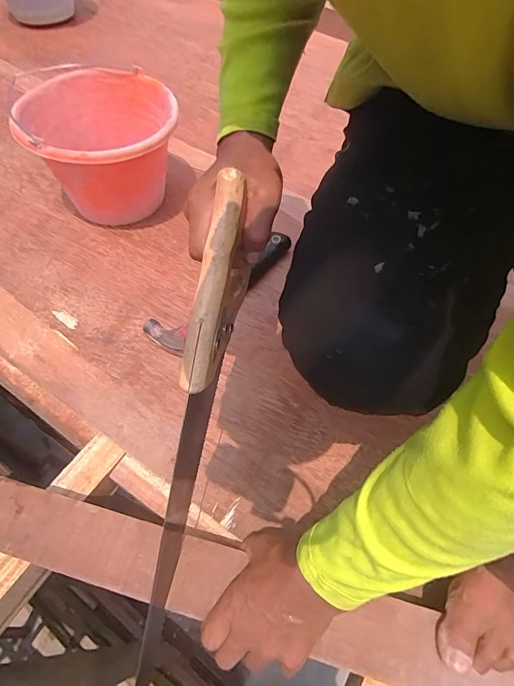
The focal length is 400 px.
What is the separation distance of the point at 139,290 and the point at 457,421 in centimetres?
51.9

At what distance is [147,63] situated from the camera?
3.567ft

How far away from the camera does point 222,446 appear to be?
1.669ft

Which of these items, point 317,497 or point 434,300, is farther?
point 317,497

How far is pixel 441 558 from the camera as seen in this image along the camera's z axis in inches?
9.77

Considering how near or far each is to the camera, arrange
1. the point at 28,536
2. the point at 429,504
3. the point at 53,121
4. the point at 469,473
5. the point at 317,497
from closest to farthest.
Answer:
the point at 469,473 < the point at 429,504 < the point at 28,536 < the point at 317,497 < the point at 53,121

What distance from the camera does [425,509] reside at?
0.803ft

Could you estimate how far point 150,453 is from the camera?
0.498m

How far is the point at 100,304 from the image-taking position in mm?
623

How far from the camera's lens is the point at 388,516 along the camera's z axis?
26.9cm

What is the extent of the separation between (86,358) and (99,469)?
6.36 inches

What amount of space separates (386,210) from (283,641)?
1.161 ft

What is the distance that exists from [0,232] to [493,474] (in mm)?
810

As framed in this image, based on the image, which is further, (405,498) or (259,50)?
(259,50)

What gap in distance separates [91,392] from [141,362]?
0.078 metres

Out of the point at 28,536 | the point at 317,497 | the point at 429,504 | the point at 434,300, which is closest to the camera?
the point at 429,504

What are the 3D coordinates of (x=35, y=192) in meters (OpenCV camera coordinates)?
(-0.419, -0.283, 0.765)

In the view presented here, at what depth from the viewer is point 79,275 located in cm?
66.0

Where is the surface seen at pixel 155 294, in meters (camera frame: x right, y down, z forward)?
(-0.161, -0.075, 0.637)

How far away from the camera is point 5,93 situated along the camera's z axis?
98.8 centimetres

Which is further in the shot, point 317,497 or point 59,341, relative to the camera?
point 59,341

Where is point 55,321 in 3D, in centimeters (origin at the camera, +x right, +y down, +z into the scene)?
(-30.3, -3.1, 60.3)

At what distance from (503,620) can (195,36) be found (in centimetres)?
144.9
